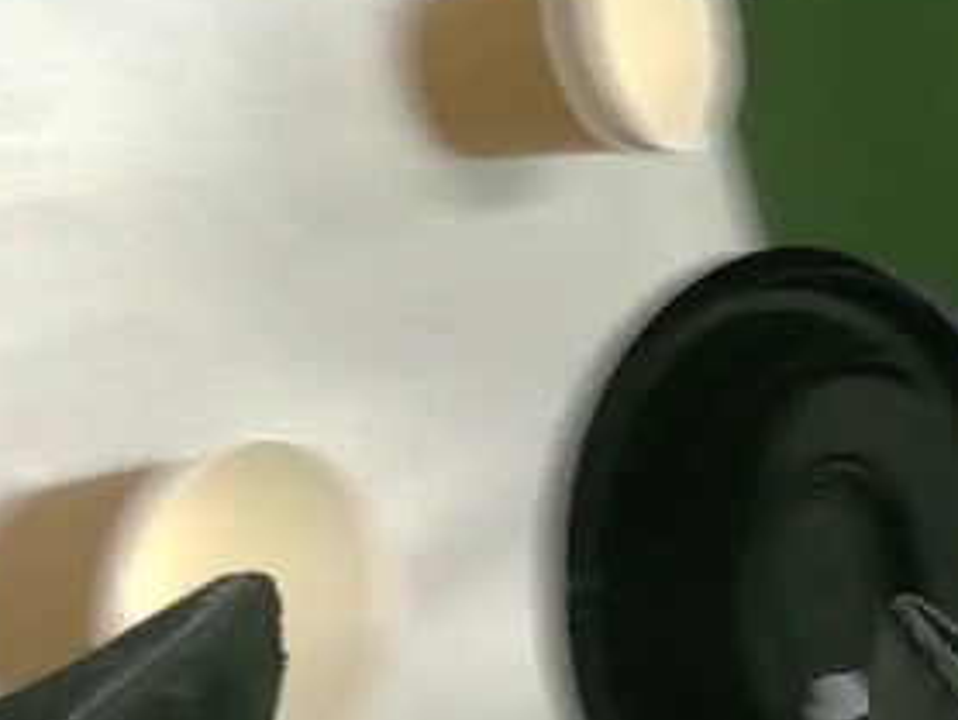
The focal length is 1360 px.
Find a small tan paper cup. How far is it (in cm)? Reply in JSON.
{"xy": [587, 39], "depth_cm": 43.9}
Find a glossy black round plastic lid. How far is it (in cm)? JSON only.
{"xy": [808, 453], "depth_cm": 20.5}
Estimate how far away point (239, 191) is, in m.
0.44
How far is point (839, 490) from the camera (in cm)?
20.1
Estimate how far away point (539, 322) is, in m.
0.57
